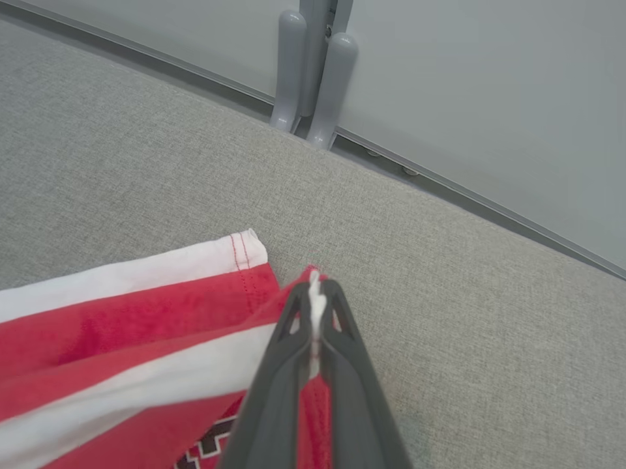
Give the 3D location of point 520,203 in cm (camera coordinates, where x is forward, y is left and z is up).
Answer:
(53.8, -34.2, 5.1)

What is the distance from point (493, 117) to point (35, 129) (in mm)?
478

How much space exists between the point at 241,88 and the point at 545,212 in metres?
0.549

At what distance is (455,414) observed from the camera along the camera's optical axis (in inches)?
6.42

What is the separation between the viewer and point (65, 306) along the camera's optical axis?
0.456 ft

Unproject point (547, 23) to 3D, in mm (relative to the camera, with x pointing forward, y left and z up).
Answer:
(324, -230, 208)

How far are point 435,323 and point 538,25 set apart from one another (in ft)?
1.103

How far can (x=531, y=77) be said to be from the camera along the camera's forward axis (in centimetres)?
37.2

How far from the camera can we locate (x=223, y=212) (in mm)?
188

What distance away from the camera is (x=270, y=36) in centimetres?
47.0

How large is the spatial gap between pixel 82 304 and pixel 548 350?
25.6 centimetres

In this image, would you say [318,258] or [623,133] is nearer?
[318,258]

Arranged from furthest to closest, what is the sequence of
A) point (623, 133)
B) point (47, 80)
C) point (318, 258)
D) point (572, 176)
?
point (572, 176) → point (623, 133) → point (47, 80) → point (318, 258)

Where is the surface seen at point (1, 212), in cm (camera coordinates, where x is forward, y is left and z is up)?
(16.4, 16.5, 1.2)

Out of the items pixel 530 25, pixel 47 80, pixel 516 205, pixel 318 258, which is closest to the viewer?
pixel 318 258

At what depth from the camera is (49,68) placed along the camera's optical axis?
21.2 cm

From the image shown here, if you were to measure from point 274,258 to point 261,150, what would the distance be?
0.077 meters

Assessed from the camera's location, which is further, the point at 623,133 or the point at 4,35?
the point at 623,133

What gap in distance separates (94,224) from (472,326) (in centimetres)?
22.0

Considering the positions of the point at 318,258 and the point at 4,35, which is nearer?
the point at 318,258

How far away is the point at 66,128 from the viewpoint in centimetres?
19.2

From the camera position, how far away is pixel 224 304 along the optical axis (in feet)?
0.516

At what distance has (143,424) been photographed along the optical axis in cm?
11.6
